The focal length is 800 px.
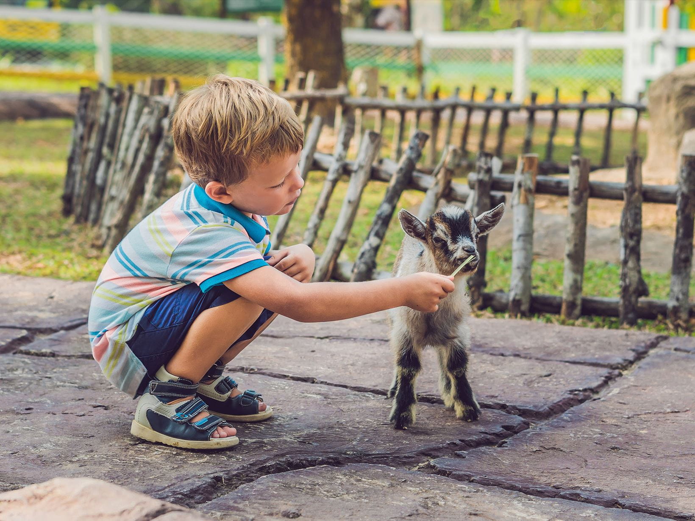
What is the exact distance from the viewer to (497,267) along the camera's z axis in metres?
6.06

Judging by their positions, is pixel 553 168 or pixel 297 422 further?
pixel 553 168

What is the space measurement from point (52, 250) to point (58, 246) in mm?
185

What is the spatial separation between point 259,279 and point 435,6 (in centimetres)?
2145

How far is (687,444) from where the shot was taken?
113 inches

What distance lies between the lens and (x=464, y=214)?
2.92 m

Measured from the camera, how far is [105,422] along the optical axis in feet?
9.45

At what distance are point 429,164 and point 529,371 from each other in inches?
273

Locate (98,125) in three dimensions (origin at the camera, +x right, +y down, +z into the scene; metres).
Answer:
(-2.23, -1.22, 7.16)

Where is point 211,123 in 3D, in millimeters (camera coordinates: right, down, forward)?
(-411, -412, 2404)

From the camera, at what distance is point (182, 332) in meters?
2.56

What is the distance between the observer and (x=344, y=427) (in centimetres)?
291

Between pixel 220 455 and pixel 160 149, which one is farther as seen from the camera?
pixel 160 149

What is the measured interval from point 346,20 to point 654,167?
62.4 ft

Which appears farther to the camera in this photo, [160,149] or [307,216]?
[307,216]

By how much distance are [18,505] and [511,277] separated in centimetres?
341

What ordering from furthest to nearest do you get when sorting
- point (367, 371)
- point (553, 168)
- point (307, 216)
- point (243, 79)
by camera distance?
point (553, 168), point (307, 216), point (367, 371), point (243, 79)

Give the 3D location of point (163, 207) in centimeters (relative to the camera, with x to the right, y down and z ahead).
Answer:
(-61, -18, 266)

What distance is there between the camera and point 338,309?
2.45m

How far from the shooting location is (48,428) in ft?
9.14

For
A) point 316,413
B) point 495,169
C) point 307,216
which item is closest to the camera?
point 316,413

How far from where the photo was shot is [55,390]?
10.5 ft

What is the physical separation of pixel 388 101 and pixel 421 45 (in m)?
9.60
